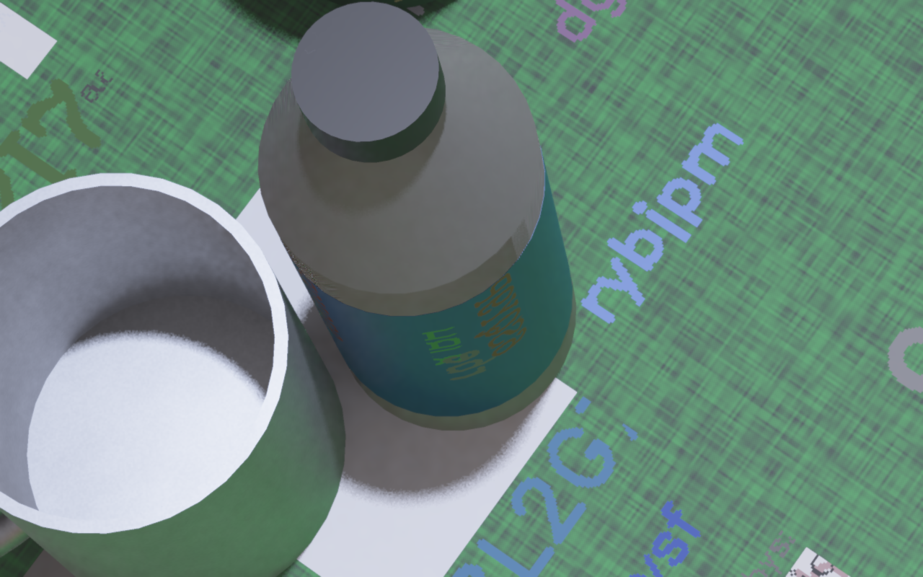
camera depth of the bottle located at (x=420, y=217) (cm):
64
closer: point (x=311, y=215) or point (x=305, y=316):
point (x=311, y=215)
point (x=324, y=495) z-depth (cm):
76
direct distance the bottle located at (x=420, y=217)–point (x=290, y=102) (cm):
4
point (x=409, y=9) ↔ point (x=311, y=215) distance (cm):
17
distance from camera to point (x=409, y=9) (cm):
81
